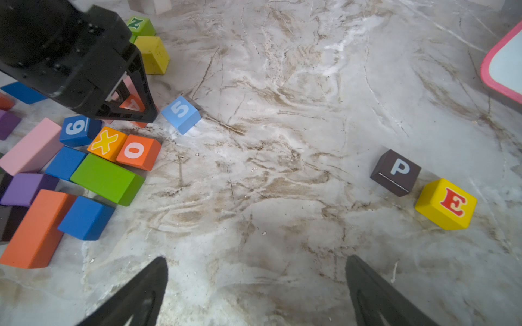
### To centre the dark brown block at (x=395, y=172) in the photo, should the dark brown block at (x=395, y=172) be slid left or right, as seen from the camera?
left

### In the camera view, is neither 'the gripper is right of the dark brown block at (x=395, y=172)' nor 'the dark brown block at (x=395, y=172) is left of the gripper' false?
no

